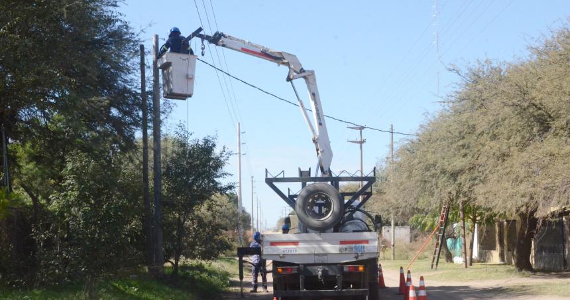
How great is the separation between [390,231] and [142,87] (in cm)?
3801

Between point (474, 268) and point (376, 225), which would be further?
point (474, 268)

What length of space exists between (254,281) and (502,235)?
18195 millimetres

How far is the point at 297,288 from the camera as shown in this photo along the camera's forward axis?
13945mm

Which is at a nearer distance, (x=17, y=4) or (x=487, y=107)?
(x=17, y=4)

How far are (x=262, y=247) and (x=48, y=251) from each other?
14.3 feet

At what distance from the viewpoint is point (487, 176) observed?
20.5 meters

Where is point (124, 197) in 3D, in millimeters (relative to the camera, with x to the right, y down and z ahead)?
(-3632, 1075, 14852)

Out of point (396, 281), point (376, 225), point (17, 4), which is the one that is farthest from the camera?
point (396, 281)

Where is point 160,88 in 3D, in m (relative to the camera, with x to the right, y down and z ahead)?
(-3.53, -1.73, 18.50)

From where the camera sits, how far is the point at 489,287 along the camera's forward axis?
20984 mm

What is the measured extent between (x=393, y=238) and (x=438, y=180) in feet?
64.8

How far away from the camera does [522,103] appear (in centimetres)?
1822

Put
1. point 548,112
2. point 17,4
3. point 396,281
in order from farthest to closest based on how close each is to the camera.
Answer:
point 396,281 → point 548,112 → point 17,4

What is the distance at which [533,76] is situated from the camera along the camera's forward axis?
18500mm

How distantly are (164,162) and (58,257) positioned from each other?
6.05m

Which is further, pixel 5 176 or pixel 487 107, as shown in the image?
pixel 487 107

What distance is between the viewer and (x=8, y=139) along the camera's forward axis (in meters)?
16.6

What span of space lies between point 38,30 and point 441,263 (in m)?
28.4

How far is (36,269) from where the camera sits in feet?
43.8

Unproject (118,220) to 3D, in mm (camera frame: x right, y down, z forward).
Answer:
(-3580, 1502, 14055)

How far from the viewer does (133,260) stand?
51.4ft

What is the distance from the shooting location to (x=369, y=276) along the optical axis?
545 inches
